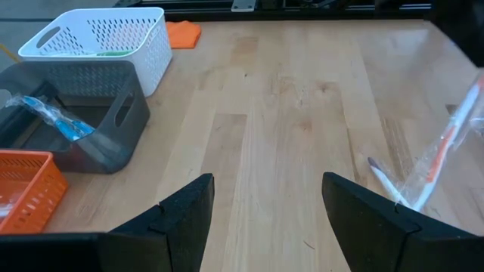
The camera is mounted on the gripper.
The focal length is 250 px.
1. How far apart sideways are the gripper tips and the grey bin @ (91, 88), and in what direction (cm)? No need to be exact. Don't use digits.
Left: twenty-five centimetres
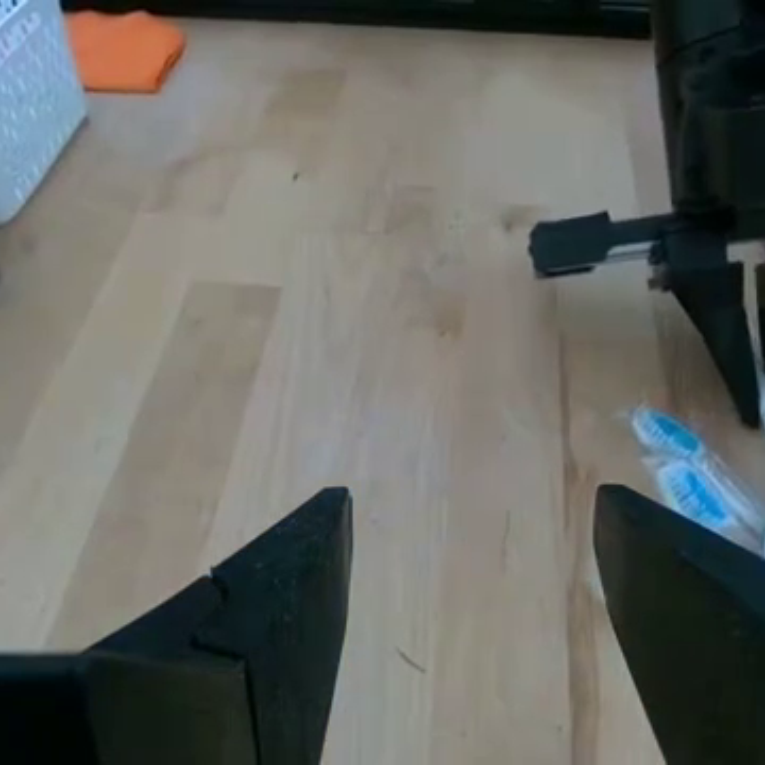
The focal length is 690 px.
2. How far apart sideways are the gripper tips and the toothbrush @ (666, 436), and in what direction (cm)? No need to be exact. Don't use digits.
Right: ten centimetres
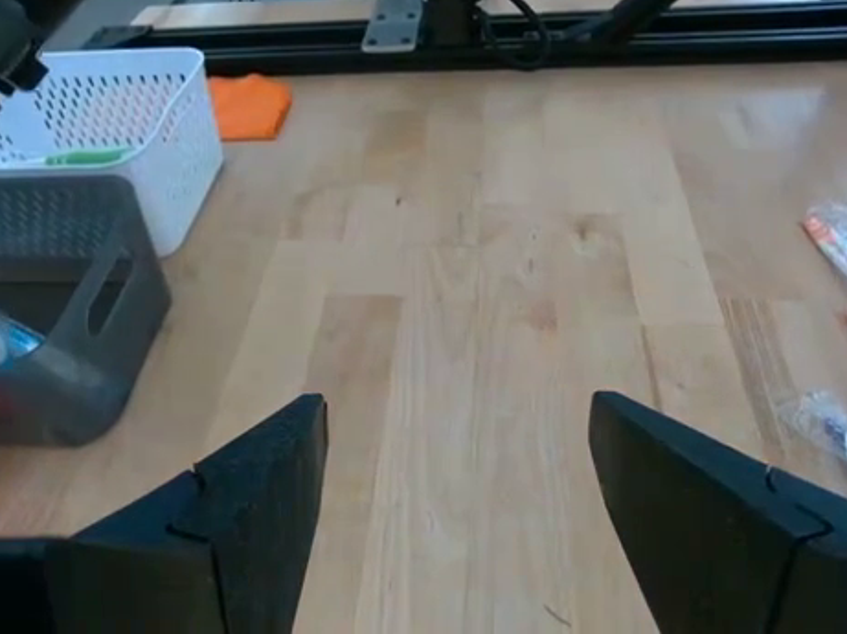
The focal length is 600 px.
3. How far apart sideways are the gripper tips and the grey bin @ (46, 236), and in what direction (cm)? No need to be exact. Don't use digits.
Left: twenty-four centimetres
